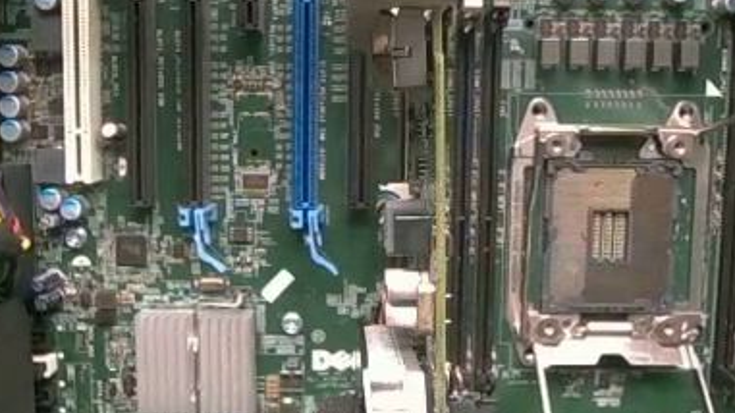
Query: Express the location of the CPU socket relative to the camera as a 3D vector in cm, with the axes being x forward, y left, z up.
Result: (29.1, -9.5, -2.2)
